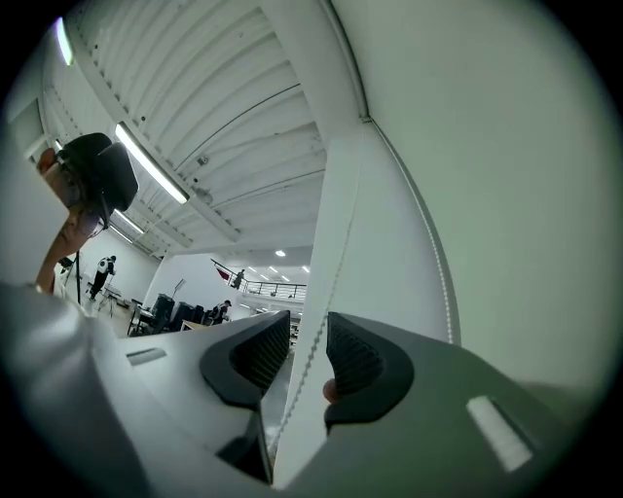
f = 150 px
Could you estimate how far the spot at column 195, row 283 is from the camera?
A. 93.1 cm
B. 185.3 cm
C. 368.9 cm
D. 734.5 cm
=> C
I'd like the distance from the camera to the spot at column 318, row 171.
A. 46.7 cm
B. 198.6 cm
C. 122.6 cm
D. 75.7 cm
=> C
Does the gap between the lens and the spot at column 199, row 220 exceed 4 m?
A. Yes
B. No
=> B
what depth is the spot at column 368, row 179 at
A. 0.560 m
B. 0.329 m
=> B
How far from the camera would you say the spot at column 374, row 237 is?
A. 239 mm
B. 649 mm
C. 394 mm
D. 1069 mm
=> A
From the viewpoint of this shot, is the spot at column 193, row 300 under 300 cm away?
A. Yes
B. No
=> B
